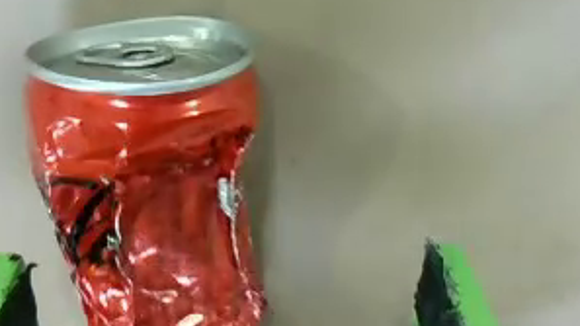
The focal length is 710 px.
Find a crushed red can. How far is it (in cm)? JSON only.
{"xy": [141, 108], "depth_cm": 14.6}
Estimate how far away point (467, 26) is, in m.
0.18
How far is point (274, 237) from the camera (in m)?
0.20
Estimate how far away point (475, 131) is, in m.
0.19
